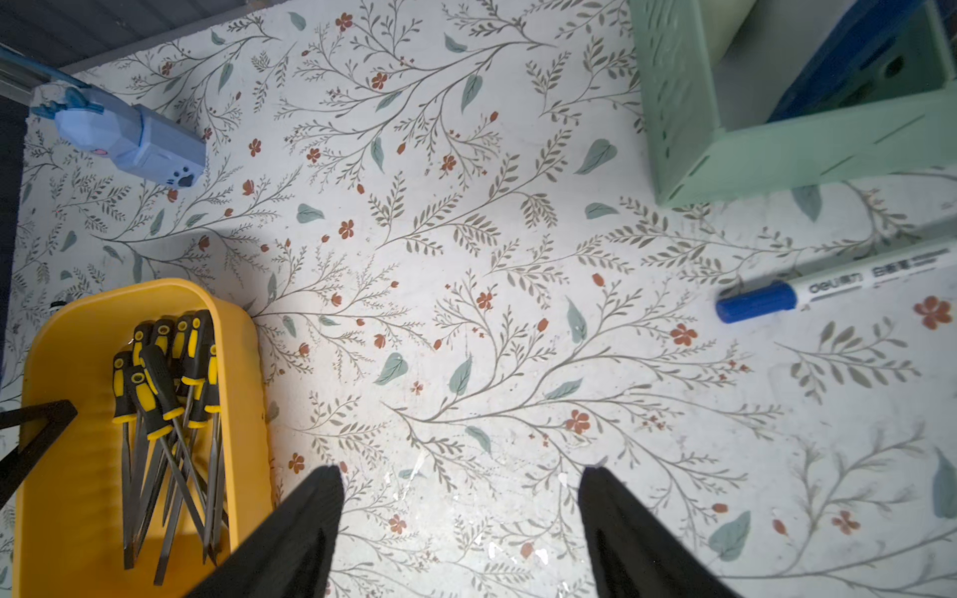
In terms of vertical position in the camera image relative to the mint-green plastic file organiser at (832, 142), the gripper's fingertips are further down.
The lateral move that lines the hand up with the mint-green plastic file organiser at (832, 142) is 181mm to the right.
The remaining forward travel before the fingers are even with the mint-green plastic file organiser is 118mm.
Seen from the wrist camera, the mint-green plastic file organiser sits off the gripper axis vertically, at 76mm up.
